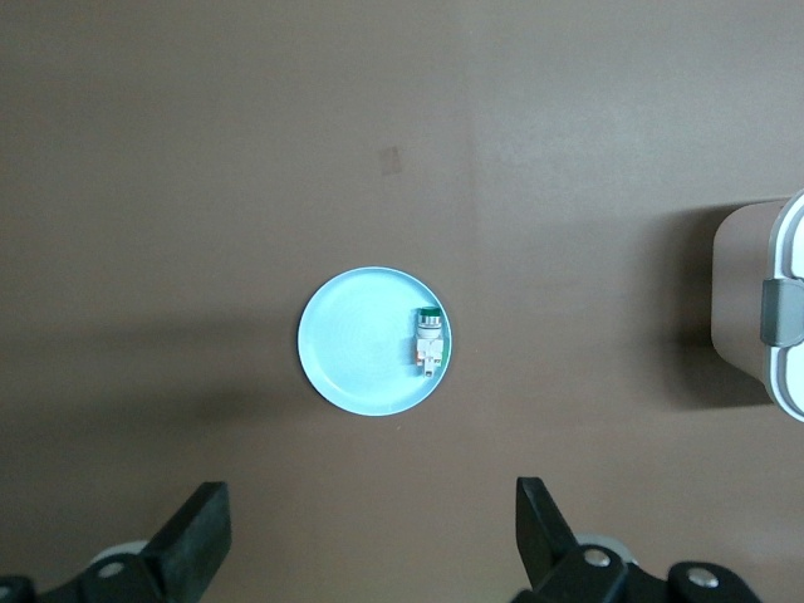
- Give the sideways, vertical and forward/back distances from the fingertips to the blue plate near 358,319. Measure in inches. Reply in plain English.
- 1.9 in to the left, 0.4 in up and 17.1 in forward to reach the blue plate near 358,319.
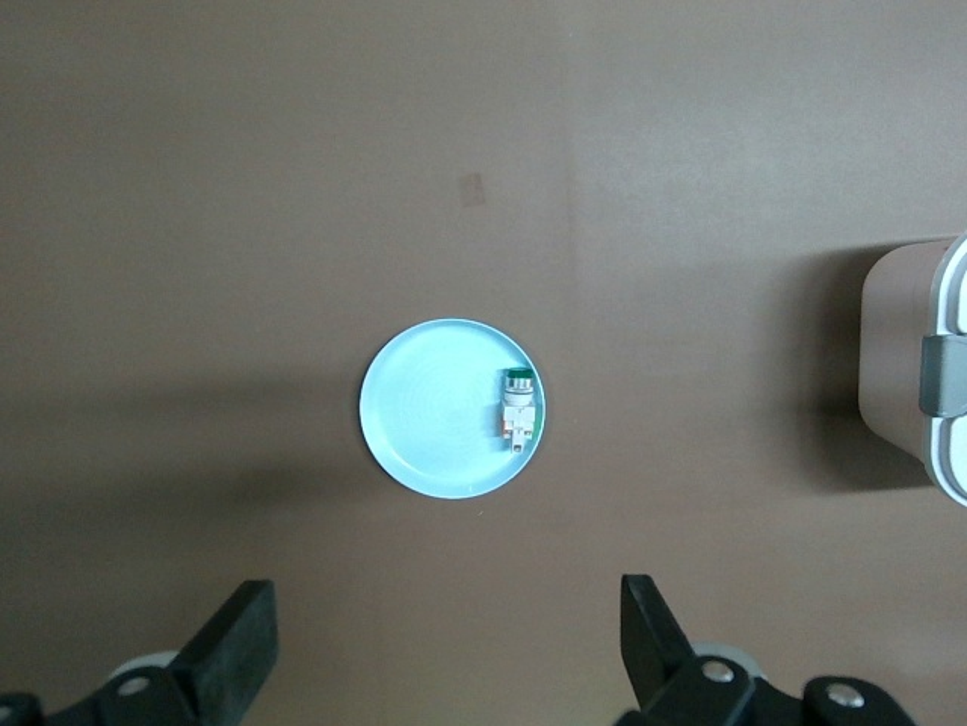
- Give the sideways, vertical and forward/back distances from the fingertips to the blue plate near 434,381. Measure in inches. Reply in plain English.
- 1.8 in to the left, 0.5 in up and 17.0 in forward to reach the blue plate near 434,381.
